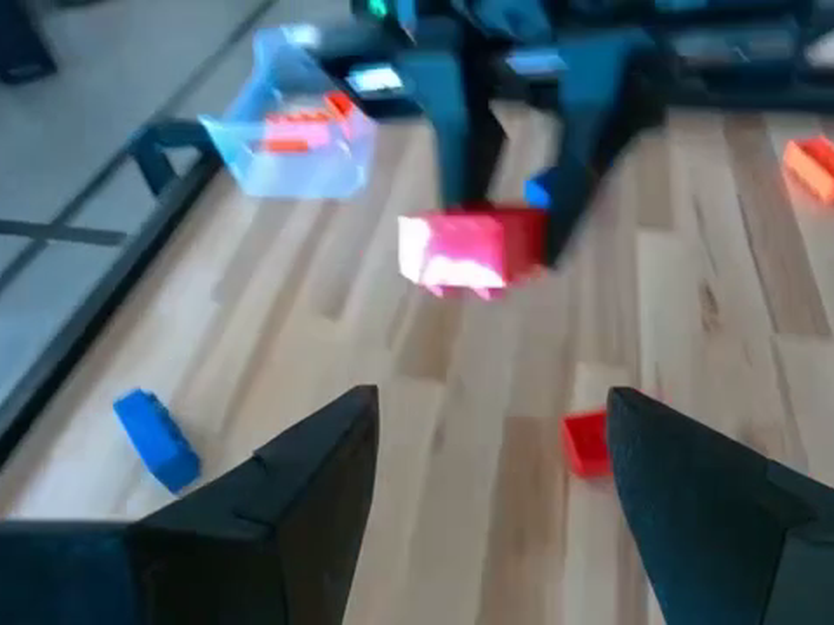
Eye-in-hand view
Prompt: The gripper tips — how far from the red block near (x=582, y=426)? Tell me briefly.
Response: Looks like 243 mm.

Prompt: How far is the blue block near (x=171, y=459) laterally from where the fingertips are? Tell me briefly.
Response: Roughly 175 mm left.

Prompt: What is the forward (approach-axis) distance from the jaw tips to the blue block near (x=171, y=459)? Tell me briefly.
Response: Still 184 mm.

